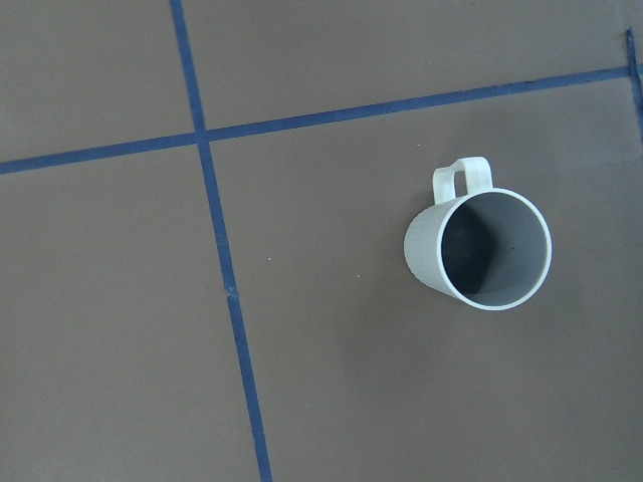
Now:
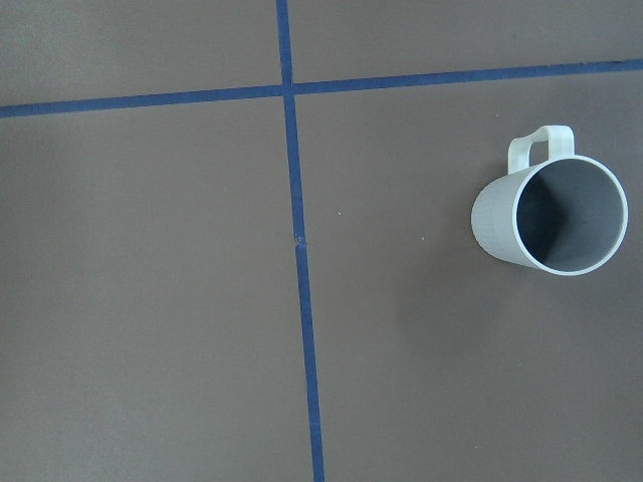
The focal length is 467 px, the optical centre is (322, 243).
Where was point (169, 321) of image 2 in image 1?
[97, 394]
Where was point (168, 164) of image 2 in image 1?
[80, 226]
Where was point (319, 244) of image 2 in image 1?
[252, 294]
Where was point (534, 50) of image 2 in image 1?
[449, 77]
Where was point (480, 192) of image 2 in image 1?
[409, 224]
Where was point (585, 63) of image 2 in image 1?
[499, 86]
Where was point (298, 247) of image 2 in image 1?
[230, 298]
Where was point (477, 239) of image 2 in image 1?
[412, 272]
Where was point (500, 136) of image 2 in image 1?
[424, 165]
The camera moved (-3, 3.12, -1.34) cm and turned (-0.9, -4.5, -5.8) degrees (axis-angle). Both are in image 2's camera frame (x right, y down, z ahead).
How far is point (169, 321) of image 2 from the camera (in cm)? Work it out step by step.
Same point in image 1: (97, 394)
Lens distortion: small
With the camera's turn undone = (97, 394) rotated by (0.9, 4.5, 5.8) degrees = (128, 360)
Disparity in x = 128 - 169 = -41 px
Pixels from centre = 128 - 322 = -194 px
Depth = (focal length * move right - pixels from centre * move ahead) / disparity = (467 * (-3) - (-194) * (-1.34)) / (-41) = (-1401 - 259.96) / (-41) = -1660.96 / (-41) = 40.5 cm
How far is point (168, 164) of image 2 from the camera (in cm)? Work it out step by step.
Same point in image 1: (80, 226)
Lens distortion: small
With the camera's turn undone = (80, 226) rotated by (0.9, 4.5, 5.8) degrees = (128, 198)
Disparity in x = 128 - 168 = -40 px
Pixels from centre = 128 - 322 = -194 px
Depth = (focal length * move right - pixels from centre * move ahead) / disparity = (467 * (-3) - (-194) * (-1.34)) / (-40) = (-1401 - 259.96) / (-40) = -1660.96 / (-40) = 41.5 cm
